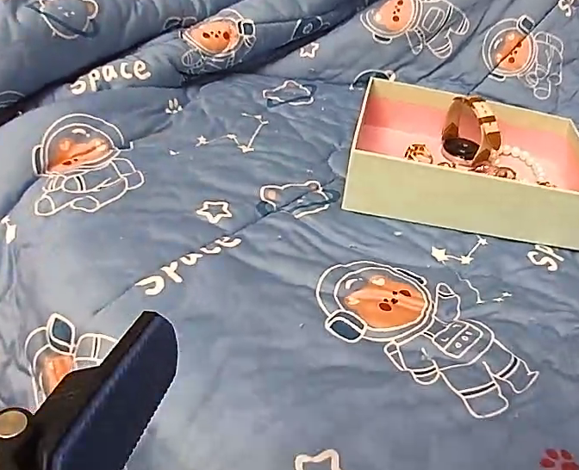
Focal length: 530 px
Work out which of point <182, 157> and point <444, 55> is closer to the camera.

Point <182, 157>

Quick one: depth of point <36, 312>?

28.4 centimetres

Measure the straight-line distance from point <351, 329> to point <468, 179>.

13.9 centimetres

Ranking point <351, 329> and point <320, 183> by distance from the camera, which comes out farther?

Point <320, 183>

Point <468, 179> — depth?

34.2 centimetres

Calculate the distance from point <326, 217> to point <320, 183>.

4.5 centimetres

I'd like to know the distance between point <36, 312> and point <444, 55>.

47.2 centimetres

